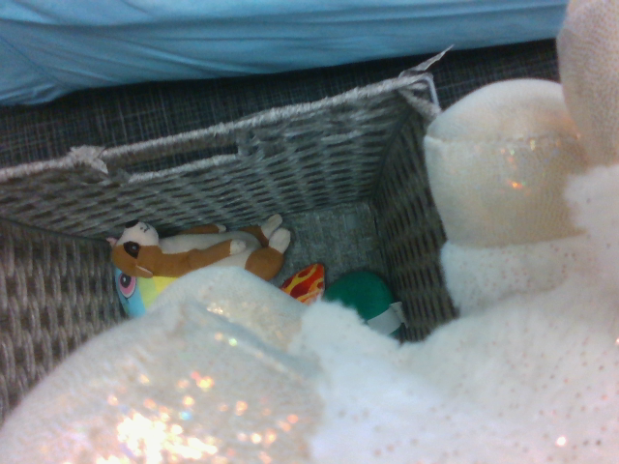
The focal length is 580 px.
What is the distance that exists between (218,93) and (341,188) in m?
0.187

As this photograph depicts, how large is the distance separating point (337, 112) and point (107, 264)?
0.333 metres

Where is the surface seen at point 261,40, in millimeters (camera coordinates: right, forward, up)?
(-41, 493, 156)

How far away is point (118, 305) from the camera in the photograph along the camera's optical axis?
2.005 ft

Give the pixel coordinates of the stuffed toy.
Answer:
(485, 387)

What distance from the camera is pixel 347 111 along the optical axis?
0.383m

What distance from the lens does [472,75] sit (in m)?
0.632

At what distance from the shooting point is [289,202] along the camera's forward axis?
58.8cm

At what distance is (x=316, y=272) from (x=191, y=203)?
171mm

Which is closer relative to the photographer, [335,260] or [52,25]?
[52,25]

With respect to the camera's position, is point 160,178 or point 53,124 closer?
point 160,178

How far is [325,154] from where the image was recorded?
1.510ft

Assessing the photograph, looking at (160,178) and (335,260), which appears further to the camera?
(335,260)

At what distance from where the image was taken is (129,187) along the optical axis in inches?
17.15

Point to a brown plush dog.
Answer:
(193, 253)

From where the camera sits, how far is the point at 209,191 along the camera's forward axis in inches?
19.47

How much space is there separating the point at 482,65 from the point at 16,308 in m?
0.505

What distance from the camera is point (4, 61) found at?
51.2 cm

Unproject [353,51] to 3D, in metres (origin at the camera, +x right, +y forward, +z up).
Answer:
(0.039, 0.531, 0.157)
